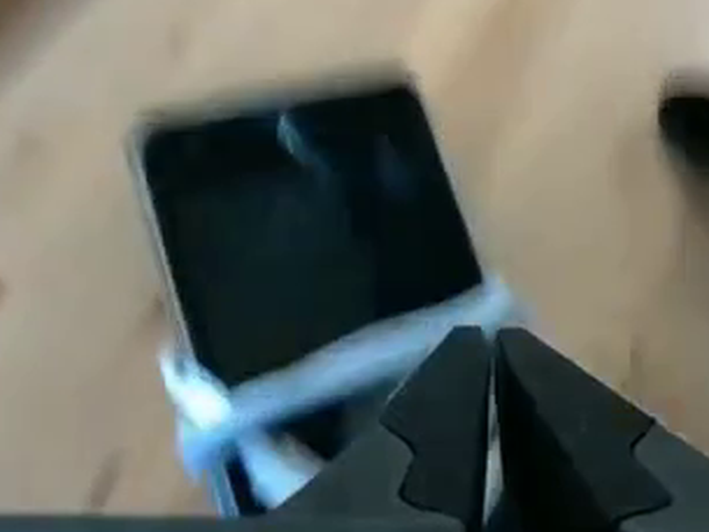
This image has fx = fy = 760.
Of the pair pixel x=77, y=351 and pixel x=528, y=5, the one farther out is pixel x=528, y=5.
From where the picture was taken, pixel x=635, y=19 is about 238 mm away.
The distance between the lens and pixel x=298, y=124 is 188 mm.
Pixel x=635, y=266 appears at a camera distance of 210 mm.
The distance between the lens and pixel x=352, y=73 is 214 mm.
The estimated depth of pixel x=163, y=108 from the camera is 202 mm.
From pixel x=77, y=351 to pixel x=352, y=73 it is 103 mm.
